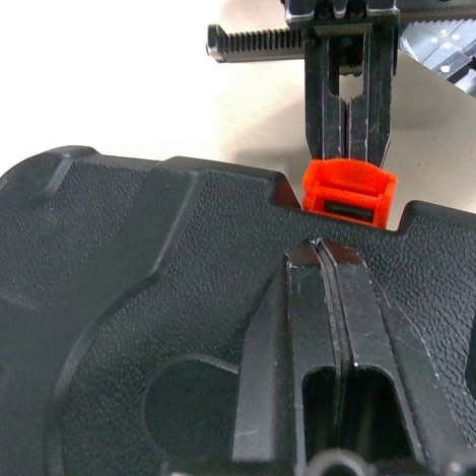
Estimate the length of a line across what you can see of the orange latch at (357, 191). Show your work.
Actual span: about 2.8 cm
Opposite edges: (302, 179), (393, 199)
Span in the image = sqrt((393 - 302)^2 + (199 - 179)^2) = 93 px
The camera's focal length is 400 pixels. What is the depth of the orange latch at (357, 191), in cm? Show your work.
Distance from the camera = focal length * actual span / span in the image = 400 * 2.8 / 93 = 12.0 cm
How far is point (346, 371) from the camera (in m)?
0.059
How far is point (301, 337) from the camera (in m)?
0.062
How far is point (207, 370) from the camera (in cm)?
9.6
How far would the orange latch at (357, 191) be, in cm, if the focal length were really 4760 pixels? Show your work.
Distance from the camera = focal length * actual span / span in the image = 4760 * 2.8 / 93 = 143.3 cm
